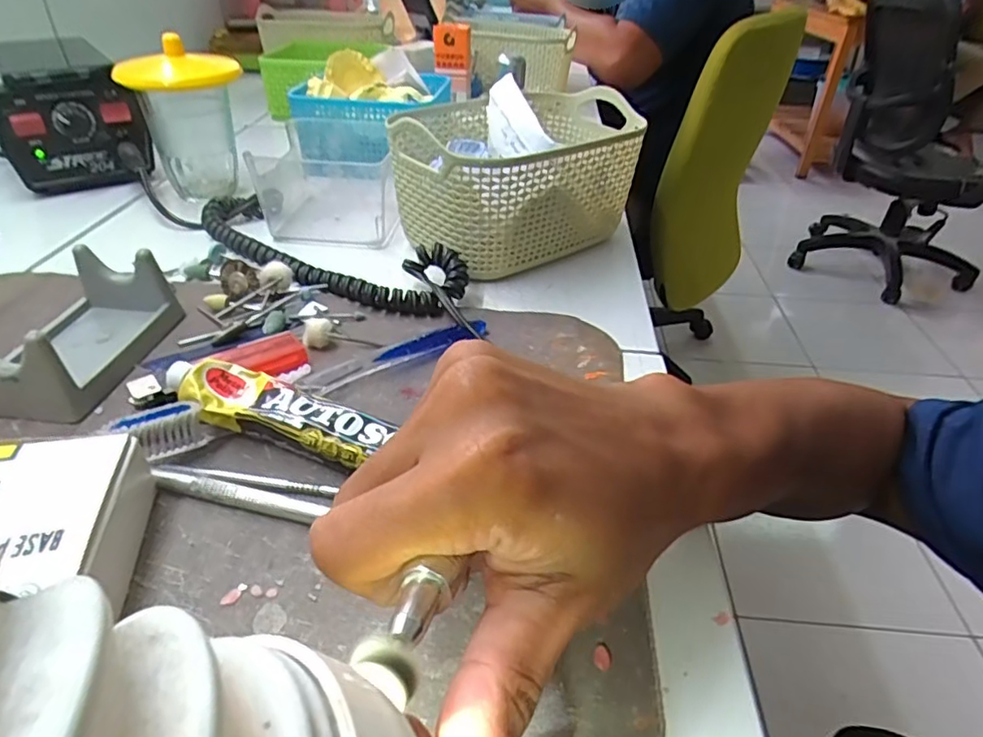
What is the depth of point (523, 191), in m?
0.385
